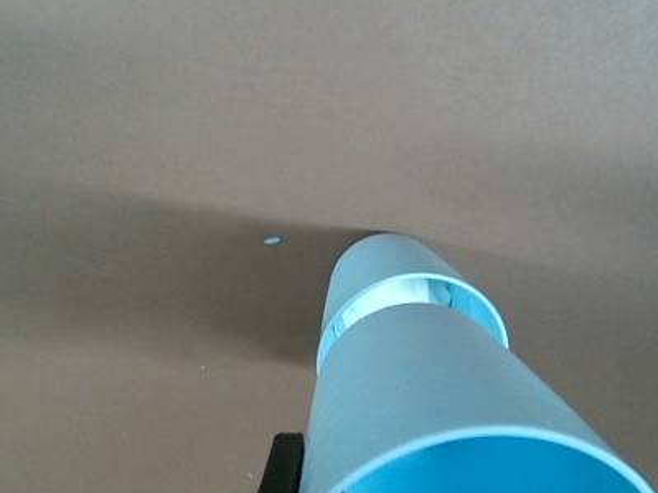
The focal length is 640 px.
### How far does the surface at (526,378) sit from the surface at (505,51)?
192 mm

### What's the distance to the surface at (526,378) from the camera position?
146 mm

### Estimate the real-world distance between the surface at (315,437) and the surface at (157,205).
191 mm

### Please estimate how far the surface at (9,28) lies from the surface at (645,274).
329 mm

